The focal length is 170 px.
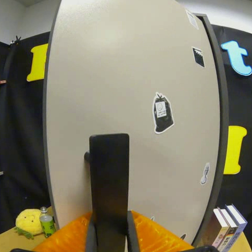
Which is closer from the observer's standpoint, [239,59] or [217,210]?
[217,210]

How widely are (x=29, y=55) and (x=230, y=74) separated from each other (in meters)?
1.219

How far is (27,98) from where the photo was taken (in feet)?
2.946

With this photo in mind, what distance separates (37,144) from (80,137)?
90.6cm

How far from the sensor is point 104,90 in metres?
0.149

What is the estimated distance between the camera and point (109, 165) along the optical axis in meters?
0.114

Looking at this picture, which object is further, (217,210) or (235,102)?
(235,102)

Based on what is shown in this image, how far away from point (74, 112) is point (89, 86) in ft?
0.094

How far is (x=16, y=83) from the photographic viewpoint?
0.904 meters

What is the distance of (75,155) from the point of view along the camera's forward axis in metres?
0.133

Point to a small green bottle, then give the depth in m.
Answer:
(46,222), 0.525 m

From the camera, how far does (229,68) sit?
2.650 feet

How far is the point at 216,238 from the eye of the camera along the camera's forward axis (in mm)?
379

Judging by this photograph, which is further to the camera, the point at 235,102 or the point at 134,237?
the point at 235,102

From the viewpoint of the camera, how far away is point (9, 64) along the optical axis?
91.2 cm

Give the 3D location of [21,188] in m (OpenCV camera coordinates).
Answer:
(-0.694, 0.466, 0.904)

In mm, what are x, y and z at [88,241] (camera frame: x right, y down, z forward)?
(-23, 86, 85)

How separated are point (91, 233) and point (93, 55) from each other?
0.169 metres
